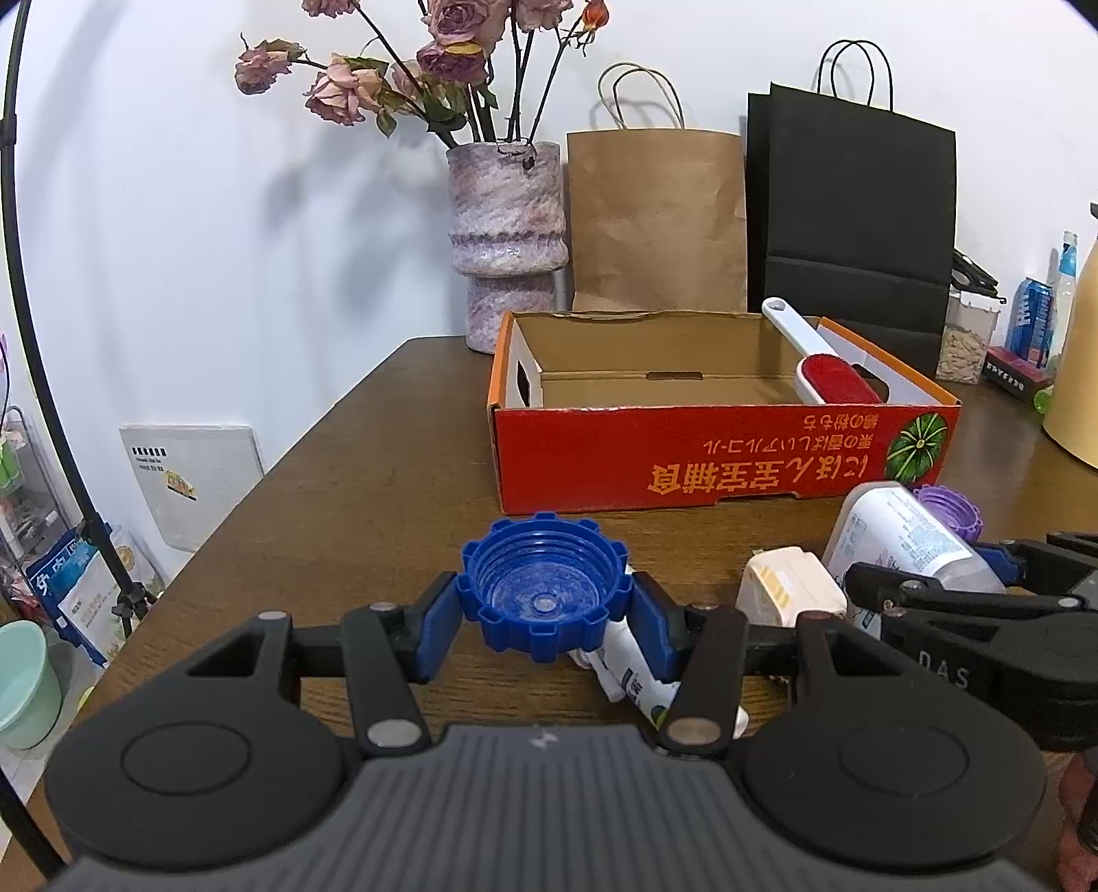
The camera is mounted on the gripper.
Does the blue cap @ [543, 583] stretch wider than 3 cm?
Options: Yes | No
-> Yes
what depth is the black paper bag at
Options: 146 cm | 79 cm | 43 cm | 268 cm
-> 43 cm
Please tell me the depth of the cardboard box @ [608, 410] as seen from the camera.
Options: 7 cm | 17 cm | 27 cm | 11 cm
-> 27 cm
